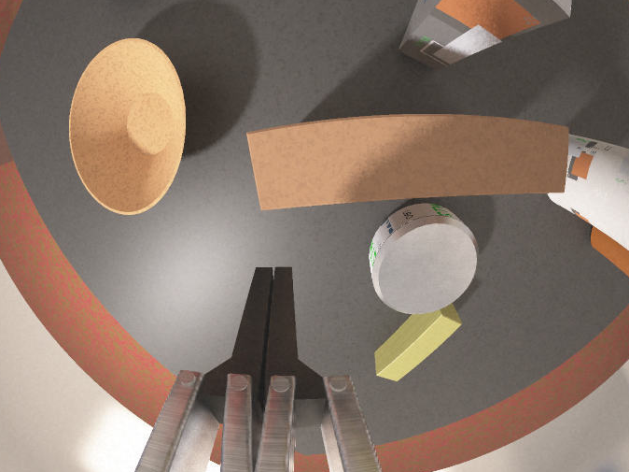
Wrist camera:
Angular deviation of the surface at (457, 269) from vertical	90°
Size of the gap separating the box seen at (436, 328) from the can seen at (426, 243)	5 millimeters
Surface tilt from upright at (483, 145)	90°
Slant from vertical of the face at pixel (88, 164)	38°
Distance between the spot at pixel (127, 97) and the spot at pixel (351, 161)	213 millimeters
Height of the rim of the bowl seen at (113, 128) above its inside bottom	42 millimeters
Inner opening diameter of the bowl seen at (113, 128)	133 millimeters
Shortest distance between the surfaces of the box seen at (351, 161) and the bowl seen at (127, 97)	62 millimeters
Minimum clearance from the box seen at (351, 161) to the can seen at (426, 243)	35 millimeters
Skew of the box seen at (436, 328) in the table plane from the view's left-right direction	64°
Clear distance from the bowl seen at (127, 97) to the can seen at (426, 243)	144 millimeters
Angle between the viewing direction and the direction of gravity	26°
